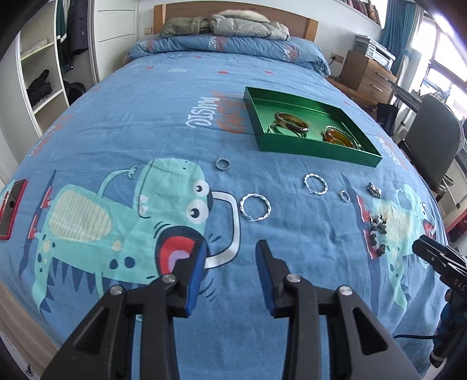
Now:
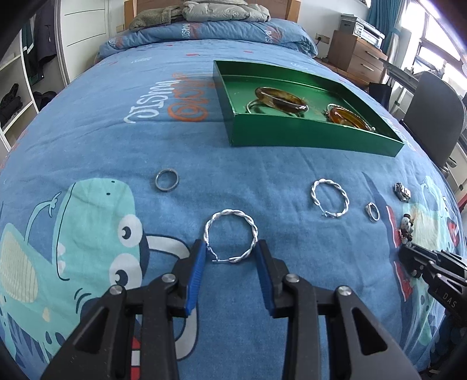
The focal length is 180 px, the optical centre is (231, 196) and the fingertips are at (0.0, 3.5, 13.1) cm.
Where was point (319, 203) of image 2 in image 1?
[308, 186]
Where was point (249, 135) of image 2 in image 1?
[270, 145]
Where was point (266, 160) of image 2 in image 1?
[279, 160]
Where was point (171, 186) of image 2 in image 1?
[225, 167]
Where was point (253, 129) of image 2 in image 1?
[273, 142]
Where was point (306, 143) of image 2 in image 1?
[304, 153]
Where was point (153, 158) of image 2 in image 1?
[212, 152]
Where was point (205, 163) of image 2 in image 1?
[244, 158]
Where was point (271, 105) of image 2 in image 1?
[284, 126]
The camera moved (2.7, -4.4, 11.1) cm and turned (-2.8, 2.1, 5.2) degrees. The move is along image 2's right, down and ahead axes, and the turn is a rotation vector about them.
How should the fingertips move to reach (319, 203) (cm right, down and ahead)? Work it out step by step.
Match in image 1: (308, 186)
Lens distortion: too large to triangulate
Depth by eye ≈ 13.9 cm
Right of the camera ≈ 7.5 cm
Down from the camera ≈ 0.6 cm
Offset = (right, down, depth) - fingertips = (7.5, 0.6, 13.9) - (0.0, 3.5, 13.1) = (7.5, -2.9, 0.8) cm
Between the fingers? no
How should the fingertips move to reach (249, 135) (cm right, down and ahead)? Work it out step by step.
Match in image 1: (270, 145)
Lens distortion: small
With the camera's turn undone = (270, 145) rotated by (2.8, -2.1, -5.2) degrees = (258, 133)
Shift in x = 258 - 249 = 9 px, too small to triangulate
Depth by eye ≈ 15.7 cm
Right of the camera ≈ 1.7 cm
Down from the camera ≈ -5.6 cm
Offset = (right, down, depth) - fingertips = (1.7, -5.6, 15.7) - (0.0, 3.5, 13.1) = (1.7, -9.1, 2.6) cm
Between the fingers? no
